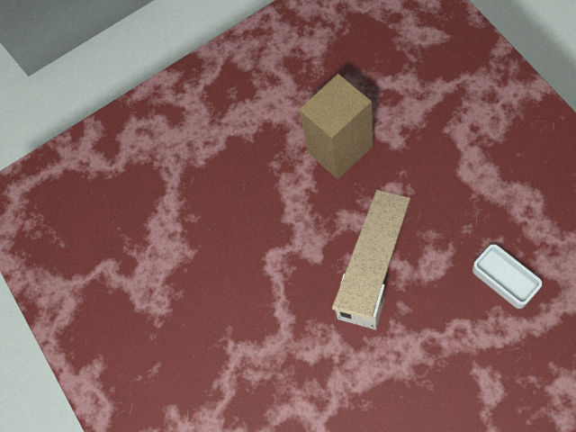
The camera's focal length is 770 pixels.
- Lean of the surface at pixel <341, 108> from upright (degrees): 90 degrees
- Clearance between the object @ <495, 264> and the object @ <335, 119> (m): 0.238 m
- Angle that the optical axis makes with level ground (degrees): 68 degrees
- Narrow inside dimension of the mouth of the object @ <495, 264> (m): 0.040 m
